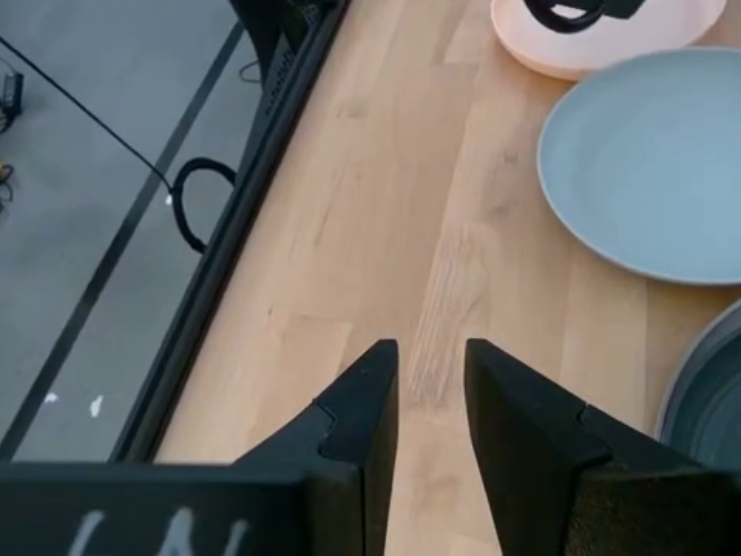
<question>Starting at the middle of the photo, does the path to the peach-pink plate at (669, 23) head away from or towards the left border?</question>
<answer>Away from</answer>
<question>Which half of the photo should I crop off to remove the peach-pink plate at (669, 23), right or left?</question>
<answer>Right</answer>
